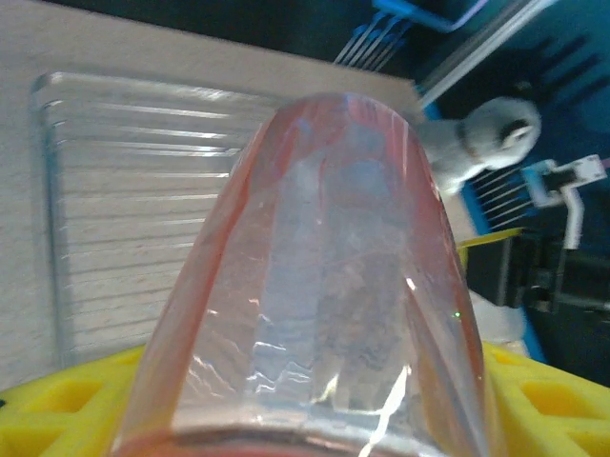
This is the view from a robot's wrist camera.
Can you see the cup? Yes.
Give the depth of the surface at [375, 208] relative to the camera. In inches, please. Looks like 3.3 inches.
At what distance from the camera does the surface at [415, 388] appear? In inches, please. The surface at [415, 388] sits about 2.4 inches away.
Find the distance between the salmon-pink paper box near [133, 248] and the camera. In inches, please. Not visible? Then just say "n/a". n/a
